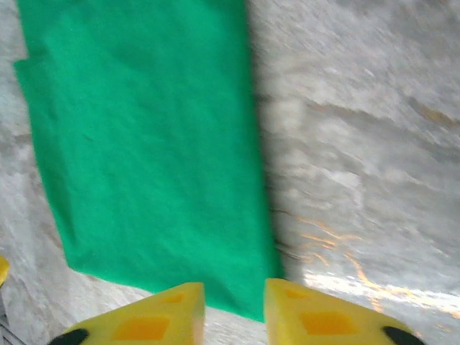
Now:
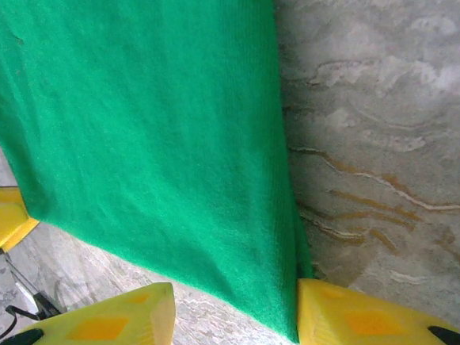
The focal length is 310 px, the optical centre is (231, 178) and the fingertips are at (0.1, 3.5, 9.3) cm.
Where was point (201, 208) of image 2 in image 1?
[217, 246]
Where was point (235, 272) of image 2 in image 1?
[239, 287]
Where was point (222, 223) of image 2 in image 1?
[231, 254]
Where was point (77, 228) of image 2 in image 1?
[114, 272]
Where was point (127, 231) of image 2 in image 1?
[160, 269]
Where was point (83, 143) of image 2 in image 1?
[132, 207]
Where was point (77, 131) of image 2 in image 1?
[128, 199]
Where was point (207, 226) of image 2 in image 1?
[220, 258]
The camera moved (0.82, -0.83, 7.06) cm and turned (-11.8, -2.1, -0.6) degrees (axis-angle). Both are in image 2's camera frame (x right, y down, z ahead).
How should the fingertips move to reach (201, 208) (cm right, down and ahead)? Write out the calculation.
Match in image 1: (217, 246)
Lens distortion: small
With the camera's turn undone = (217, 246) rotated by (11.8, 2.1, 0.6) degrees = (228, 181)
Disparity in x = 228 - 201 = 27 px
Pixels from centre = 228 - 231 = -3 px
Depth = (focal length * move right - pixels from centre * move ahead) / disparity = (310 * 0.82 - (-3) * 7.06) / 27 = (254.2 - (-21.18)) / 27 = 275.38 / 27 = 10.2 cm
Right of the camera = (x - centre x) * depth / focal length = (201 - 231) * 10.2 / 310 = -1.0 cm
Down from the camera = (y - centre y) * depth / focal length = (208 - 178) * 10.2 / 310 = 1.0 cm
Offset = (right, down, depth) - fingertips = (-1.0, 1.0, 10.2) - (0.1, 3.5, 9.3) = (-1.1, -2.5, 0.9) cm
Between the fingers? no
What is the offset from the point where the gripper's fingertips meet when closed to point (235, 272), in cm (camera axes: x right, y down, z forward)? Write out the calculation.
Match in image 1: (239, 287)
Lens distortion: small
With the camera's turn undone = (239, 287) rotated by (11.8, 2.1, 0.6) degrees = (249, 219)
Disparity in y = 219 - 272 = -53 px
Pixels from centre = 219 - 178 = 41 px
Depth = (focal length * move down - pixels from centre * move ahead) / disparity = (310 * (-0.83) - 41 * 7.06) / (-53) = (-257.3 - 289.46) / (-53) = -546.76 / (-53) = 10.3 cm
Right of the camera = (x - centre x) * depth / focal length = (235 - 231) * 10.3 / 310 = 0.1 cm
Down from the camera = (y - centre y) * depth / focal length = (272 - 178) * 10.3 / 310 = 3.1 cm
Offset = (right, down, depth) - fingertips = (0.1, 3.1, 10.3) - (0.1, 3.5, 9.3) = (0.0, -0.4, 1.0) cm
Between the fingers? maybe
